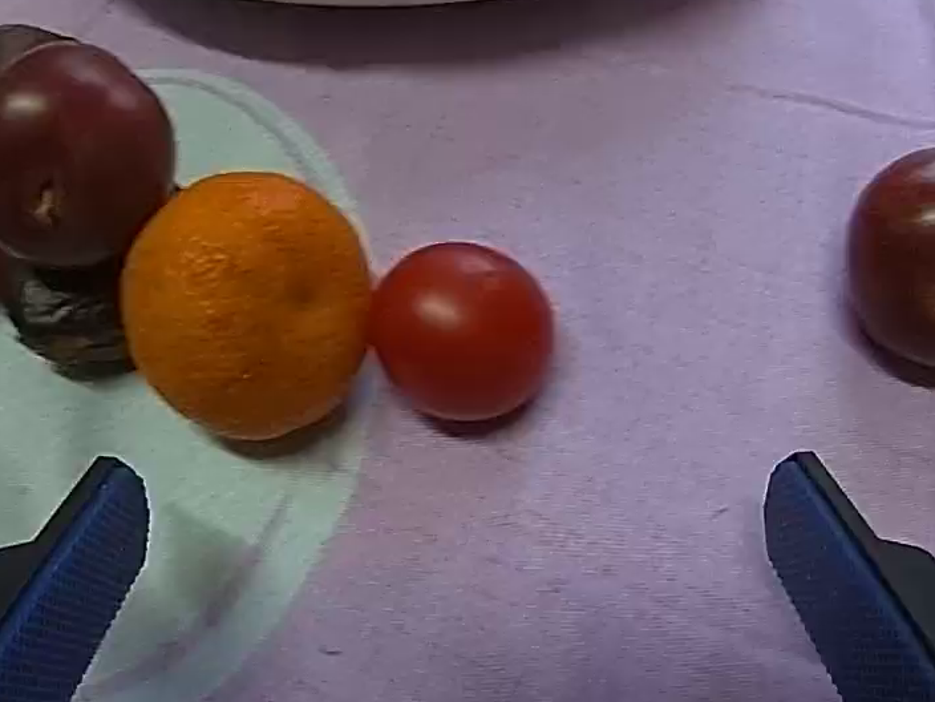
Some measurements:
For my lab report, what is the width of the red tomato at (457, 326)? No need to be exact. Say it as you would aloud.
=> One inch.
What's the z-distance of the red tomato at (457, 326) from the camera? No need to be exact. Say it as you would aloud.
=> Five inches.
